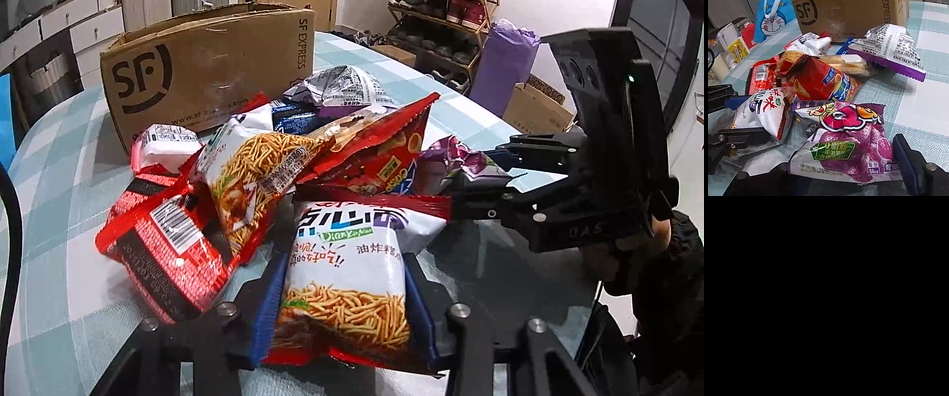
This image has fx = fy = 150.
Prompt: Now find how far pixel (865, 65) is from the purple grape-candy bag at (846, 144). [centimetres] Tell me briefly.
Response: Just about 10.6 centimeters.

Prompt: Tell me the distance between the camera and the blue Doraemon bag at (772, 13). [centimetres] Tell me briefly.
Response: Roughly 61.4 centimeters.

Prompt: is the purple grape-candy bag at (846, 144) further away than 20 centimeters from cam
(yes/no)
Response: No

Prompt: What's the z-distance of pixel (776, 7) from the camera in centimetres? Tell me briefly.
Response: Somewhere near 59.6 centimeters.

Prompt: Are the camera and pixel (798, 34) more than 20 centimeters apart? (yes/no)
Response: Yes

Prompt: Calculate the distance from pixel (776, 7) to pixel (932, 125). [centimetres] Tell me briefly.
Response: Somewhere around 74.0 centimeters.

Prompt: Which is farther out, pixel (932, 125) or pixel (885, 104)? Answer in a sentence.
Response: The more distant is pixel (885, 104).

